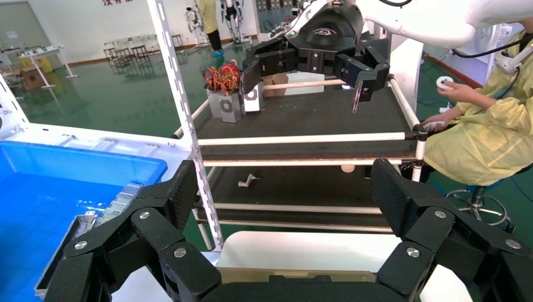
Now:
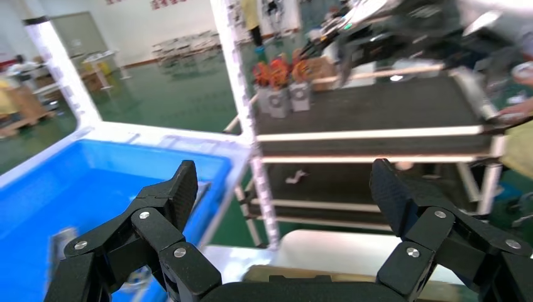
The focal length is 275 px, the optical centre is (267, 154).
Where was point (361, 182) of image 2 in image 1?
[309, 184]
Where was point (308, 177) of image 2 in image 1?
[258, 180]
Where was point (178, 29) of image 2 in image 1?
[131, 29]
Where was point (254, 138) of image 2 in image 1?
[194, 141]
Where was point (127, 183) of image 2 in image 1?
[57, 187]
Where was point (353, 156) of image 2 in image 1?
[299, 160]
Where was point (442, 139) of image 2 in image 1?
[376, 144]
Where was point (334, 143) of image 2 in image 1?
[281, 147]
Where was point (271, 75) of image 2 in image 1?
[223, 80]
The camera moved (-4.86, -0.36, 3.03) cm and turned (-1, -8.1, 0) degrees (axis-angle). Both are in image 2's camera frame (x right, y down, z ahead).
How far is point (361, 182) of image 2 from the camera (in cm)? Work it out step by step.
Same point in image 1: (309, 184)
Lens distortion: small
Corrected for the turn = (309, 184) rotated by (1, 8.1, 0) degrees = (350, 180)
Shift in x = 350 - 361 = -11 px
Pixels from centre = 350 - 267 = 83 px
Depth = (focal length * move right - pixels from centre * move ahead) / shift = (275 * (-4.86) - 83 * 3.03) / (-11) = (-1336.5 - 251.49) / (-11) = -1587.99 / (-11) = 144.4 cm
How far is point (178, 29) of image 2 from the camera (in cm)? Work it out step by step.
Same point in image 1: (131, 29)
Lens distortion: small
Corrected for the turn = (131, 29) rotated by (1, 8.1, 0) degrees = (176, 30)
Shift in x = 176 - 178 = -2 px, too small to triangulate
Estimated depth ~ 555.9 cm
